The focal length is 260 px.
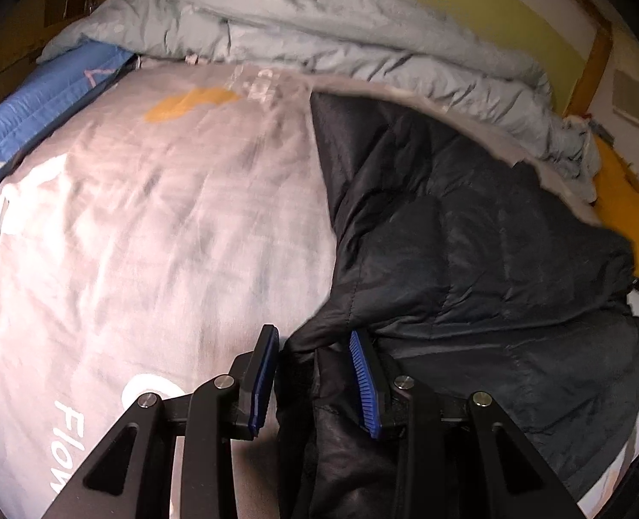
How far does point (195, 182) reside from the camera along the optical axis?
196mm

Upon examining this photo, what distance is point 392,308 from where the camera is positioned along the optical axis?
12.3 centimetres

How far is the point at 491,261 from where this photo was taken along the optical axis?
14.6 cm

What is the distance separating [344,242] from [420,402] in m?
0.092

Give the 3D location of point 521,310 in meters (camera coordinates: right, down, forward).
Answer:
(0.135, 0.033, 0.136)

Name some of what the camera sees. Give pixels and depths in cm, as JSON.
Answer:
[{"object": "grey bed sheet", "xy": [164, 215], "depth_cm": 16.7}, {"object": "black jacket", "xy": [464, 241], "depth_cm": 14.6}]

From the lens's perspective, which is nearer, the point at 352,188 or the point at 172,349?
the point at 172,349

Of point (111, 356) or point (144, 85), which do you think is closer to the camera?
point (111, 356)

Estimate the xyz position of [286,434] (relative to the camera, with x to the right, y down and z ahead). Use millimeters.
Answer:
(-14, 75, 94)

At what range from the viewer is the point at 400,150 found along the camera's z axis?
16.5 cm

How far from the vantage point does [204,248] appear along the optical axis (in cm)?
15.9

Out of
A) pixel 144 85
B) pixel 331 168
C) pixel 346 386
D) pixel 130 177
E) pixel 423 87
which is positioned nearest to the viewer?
pixel 346 386

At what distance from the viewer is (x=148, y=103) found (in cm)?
29.3

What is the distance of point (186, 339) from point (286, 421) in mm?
66

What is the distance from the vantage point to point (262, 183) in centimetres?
21.3

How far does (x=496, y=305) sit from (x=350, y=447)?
12.2cm

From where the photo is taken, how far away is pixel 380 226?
5.64 inches

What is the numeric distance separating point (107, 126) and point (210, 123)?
170mm
